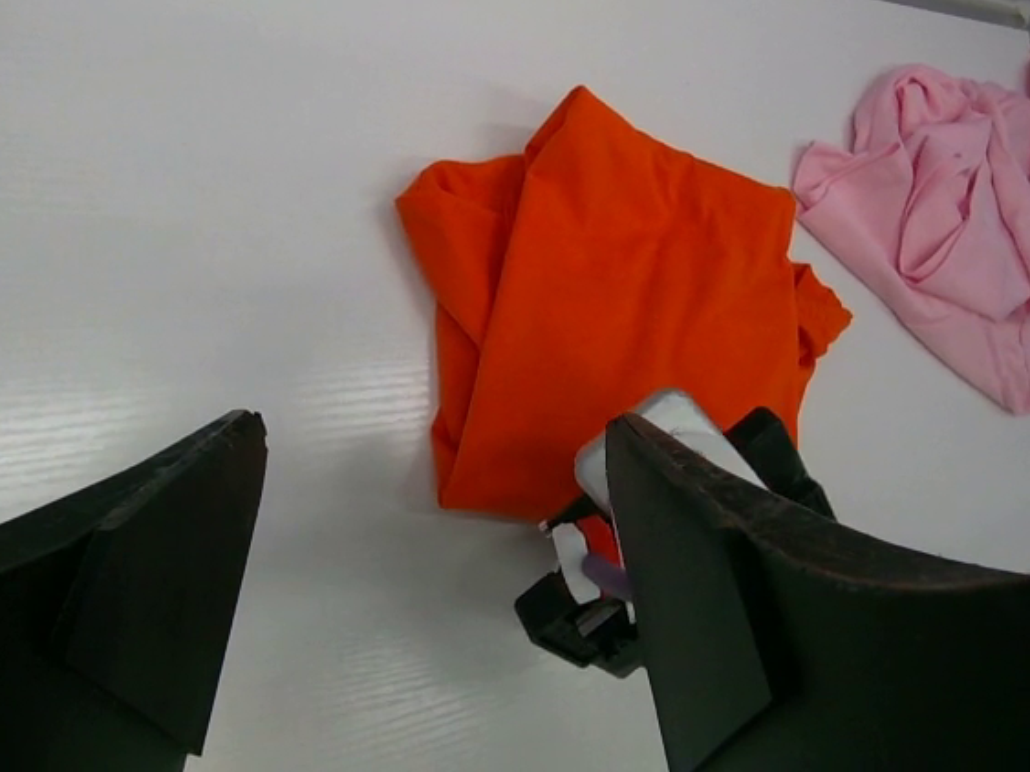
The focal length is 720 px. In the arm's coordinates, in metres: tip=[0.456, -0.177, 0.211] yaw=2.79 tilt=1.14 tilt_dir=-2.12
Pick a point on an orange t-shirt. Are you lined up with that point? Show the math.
Orange t-shirt: at (608, 268)
Going straight down, the gripper lands at: (284, 463)
Error right in the image: about 0.156 m
Error up in the image: about 0.101 m
Image right, in the arm's axes = (cos(yaw), sin(yaw)) = (cos(2.79), sin(2.79)) = (-0.939, 0.344)
Image up, in the arm's axes = (-sin(yaw), cos(yaw)) = (-0.344, -0.939)
Move = error right * image right + error up * image up = 0.156 * (-0.939, 0.344) + 0.101 * (-0.344, -0.939) = (-0.181, -0.041) m
Goal = tip + move = (0.456, -0.177) + (-0.181, -0.041) = (0.275, -0.218) m
Length of the move = sqrt((-0.181)^2 + (-0.041)^2) = 0.186 m
Lined up (within 0.02 m)? 0.186 >= 0.02, so no
